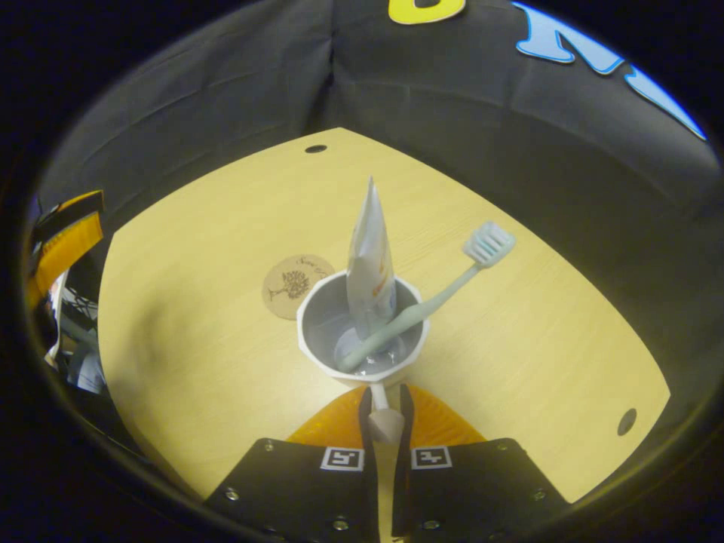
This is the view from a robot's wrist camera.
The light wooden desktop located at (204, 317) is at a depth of 275 mm.
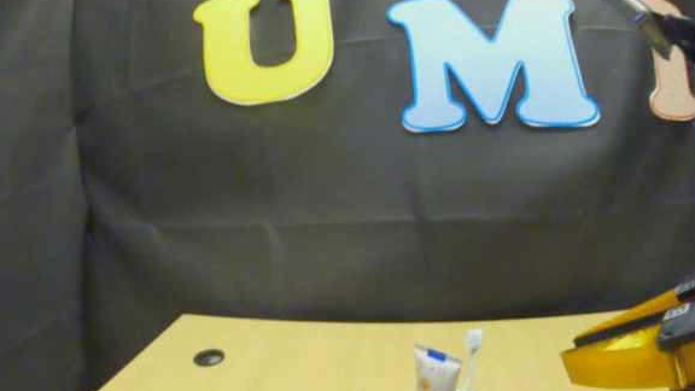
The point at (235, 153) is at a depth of 818 mm.
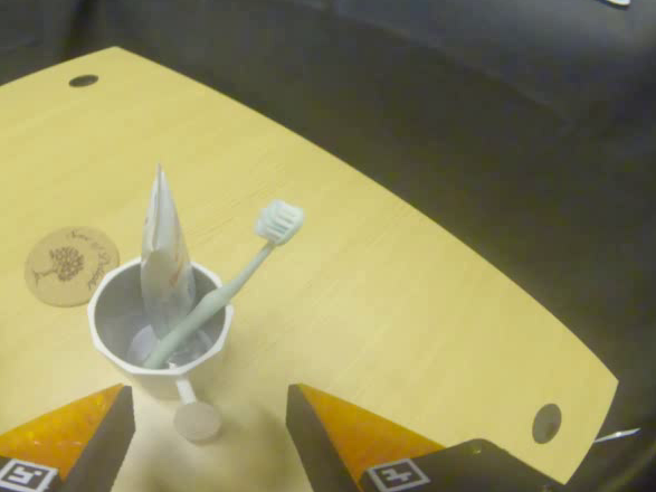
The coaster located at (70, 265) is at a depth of 270 mm.
